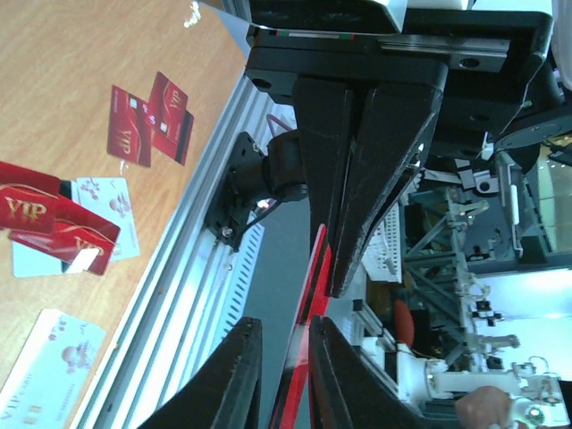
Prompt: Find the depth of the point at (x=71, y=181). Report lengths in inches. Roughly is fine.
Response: roughly 13 inches

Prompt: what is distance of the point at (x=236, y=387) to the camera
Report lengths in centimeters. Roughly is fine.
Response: roughly 6 centimeters

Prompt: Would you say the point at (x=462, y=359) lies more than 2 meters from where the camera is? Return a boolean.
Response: true

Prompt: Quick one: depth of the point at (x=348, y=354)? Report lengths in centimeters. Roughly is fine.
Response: roughly 7 centimeters

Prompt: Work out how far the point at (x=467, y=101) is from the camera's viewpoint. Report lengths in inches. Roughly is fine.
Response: roughly 5 inches

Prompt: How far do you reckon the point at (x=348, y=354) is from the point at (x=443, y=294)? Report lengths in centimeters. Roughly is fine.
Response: roughly 362 centimeters

